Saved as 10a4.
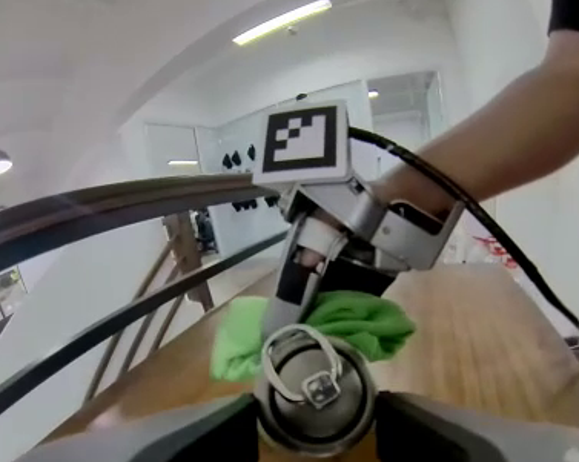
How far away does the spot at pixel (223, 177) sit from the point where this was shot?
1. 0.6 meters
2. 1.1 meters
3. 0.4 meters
1.
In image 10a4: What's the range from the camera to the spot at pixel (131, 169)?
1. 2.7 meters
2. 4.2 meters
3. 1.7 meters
1.
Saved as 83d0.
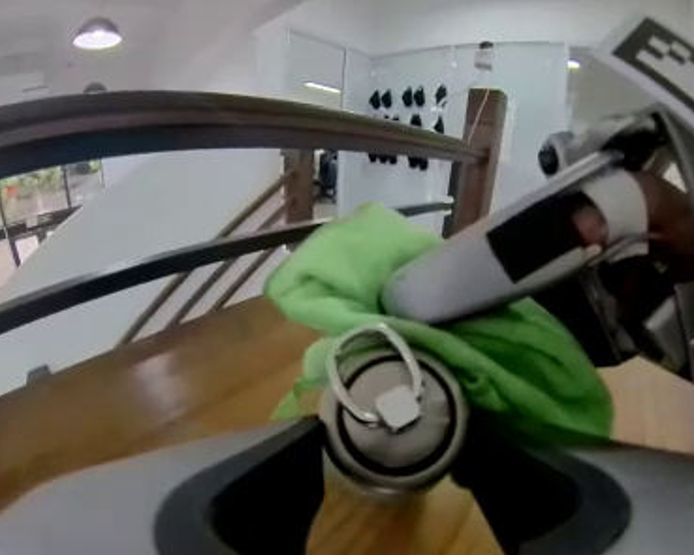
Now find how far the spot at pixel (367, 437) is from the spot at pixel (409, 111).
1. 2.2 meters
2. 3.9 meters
2.
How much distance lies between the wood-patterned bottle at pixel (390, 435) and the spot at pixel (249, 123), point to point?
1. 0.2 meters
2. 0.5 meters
2.
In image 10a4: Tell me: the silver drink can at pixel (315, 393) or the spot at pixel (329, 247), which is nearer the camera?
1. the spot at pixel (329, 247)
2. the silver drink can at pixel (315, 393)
2.
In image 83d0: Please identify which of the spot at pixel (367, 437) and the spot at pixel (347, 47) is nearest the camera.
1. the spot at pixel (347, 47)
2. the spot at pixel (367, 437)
2.
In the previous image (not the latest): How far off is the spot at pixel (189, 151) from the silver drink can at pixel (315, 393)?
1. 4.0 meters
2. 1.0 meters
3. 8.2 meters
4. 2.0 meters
1.
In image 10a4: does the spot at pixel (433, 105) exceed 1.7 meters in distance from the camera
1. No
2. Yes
2.
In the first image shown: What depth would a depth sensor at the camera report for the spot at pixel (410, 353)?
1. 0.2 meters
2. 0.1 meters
1.
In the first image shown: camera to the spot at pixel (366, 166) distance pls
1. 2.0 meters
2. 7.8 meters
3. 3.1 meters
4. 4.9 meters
3.
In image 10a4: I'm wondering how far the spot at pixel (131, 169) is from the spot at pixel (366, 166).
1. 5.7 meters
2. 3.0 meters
2.
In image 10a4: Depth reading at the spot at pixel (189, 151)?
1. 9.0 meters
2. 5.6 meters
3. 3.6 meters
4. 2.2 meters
3.
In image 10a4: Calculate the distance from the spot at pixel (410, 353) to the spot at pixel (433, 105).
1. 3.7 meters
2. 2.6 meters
1.
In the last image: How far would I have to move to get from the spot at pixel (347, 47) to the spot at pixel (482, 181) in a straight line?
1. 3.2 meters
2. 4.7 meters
1.
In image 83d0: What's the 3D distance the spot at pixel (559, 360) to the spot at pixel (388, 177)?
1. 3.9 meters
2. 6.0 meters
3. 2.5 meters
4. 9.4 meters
1.
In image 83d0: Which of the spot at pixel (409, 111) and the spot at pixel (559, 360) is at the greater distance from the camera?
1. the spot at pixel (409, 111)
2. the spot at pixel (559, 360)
1.
